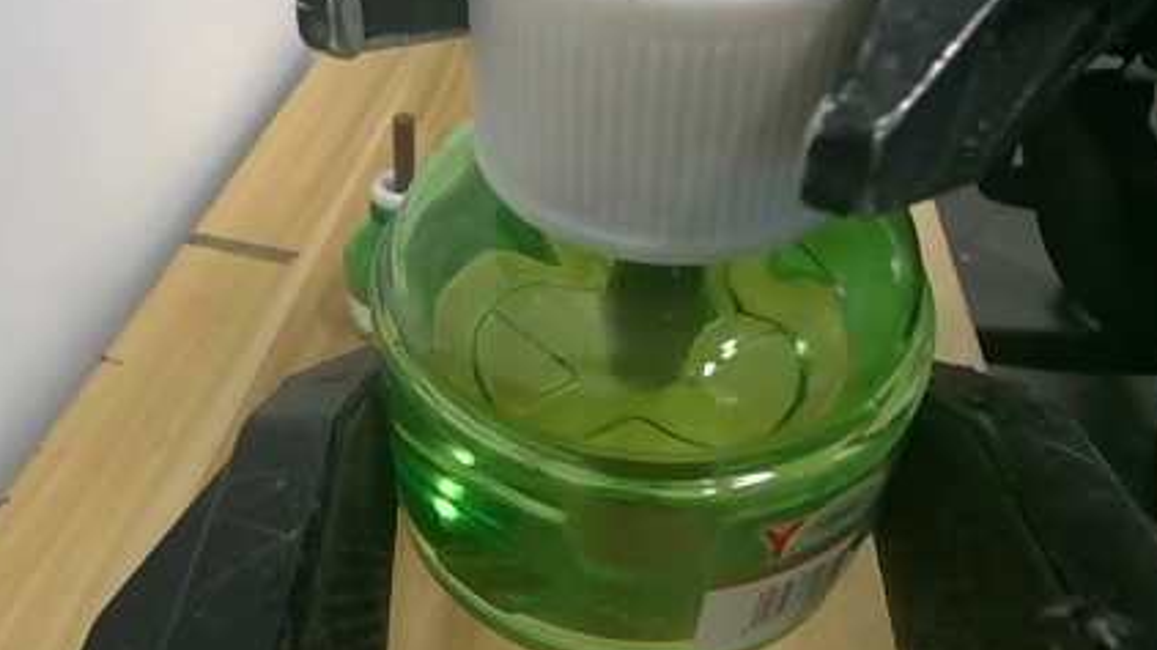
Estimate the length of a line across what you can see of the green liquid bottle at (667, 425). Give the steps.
True size ≈ 3.6 cm
Edges: (386, 369), (886, 469)
Apparent size = √((886 − 386)² + (469 − 369)²) = 510 px
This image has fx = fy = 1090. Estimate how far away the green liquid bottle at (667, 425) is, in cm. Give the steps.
Depth = focal length × true size / apparent size = 1090 × 3.6 / 510 = 7.7 cm
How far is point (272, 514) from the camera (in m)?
0.068
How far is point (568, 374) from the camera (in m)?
0.072
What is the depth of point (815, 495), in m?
0.073
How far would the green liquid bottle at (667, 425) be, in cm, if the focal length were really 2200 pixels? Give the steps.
Depth = focal length × true size / apparent size = 2200 × 3.6 / 510 = 15.5 cm
